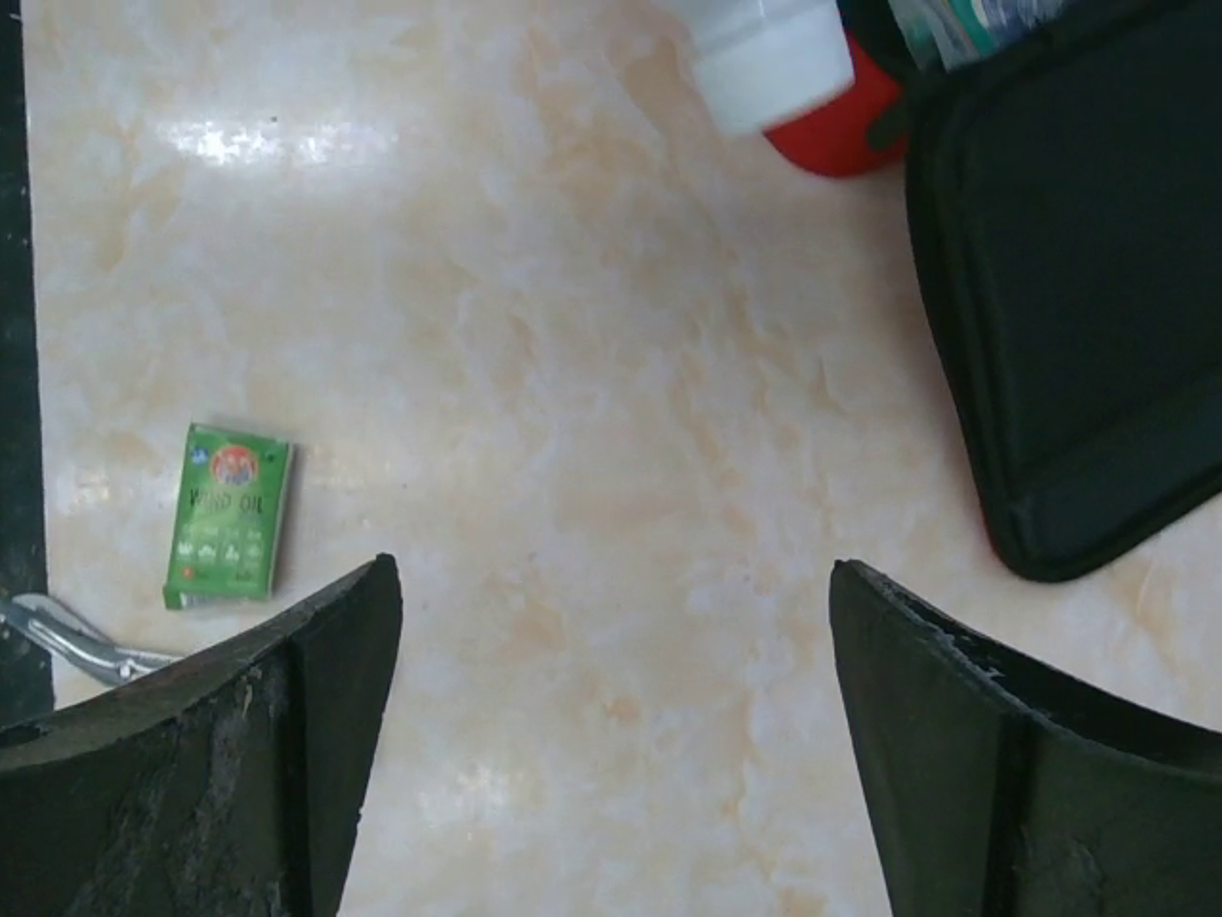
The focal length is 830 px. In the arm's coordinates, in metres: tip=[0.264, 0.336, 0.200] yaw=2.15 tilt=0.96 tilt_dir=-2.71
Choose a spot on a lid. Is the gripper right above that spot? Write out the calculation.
Lid: pixel (1182, 270)
Where the gripper would land: (529, 549)
Offset right in the image ≈ 0.246 m
Offset up in the image ≈ 0.109 m
Image right, in the arm's axes = (cos(yaw), sin(yaw)) = (cos(2.15), sin(2.15)) = (-0.547, 0.837)
Image up, in the arm's axes = (-sin(yaw), cos(yaw)) = (-0.837, -0.547)
Move = offset right · image right + offset up · image up = 0.246 · (-0.547, 0.837) + 0.109 · (-0.837, -0.547) = (-0.226, 0.146) m
Target = tip + move = (0.264, 0.336) + (-0.226, 0.146) = (0.038, 0.482) m
Distance to move = √((-0.226)² + 0.146²) = 0.269 m
Lined up (within 0.02 m)? 0.269 ≥ 0.02, so no
